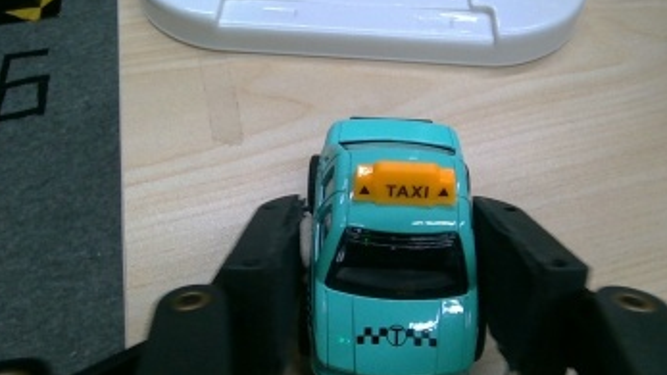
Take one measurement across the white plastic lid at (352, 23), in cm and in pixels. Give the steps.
Physical size ≈ 14.9 cm
Opposite edges: (152, 23), (573, 23)
Size in pixels = 573 - 152 = 421 px
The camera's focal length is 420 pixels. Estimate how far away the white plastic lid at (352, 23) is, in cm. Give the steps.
Distance = focal length * physical size / size in pixels = 420 * 14.9 / 421 = 14.9 cm
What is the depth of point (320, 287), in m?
0.078
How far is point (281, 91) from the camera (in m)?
0.139
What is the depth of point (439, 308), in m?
0.077
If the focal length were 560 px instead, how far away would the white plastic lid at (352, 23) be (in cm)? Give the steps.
Distance = focal length * physical size / size in pixels = 560 * 14.9 / 421 = 19.8 cm
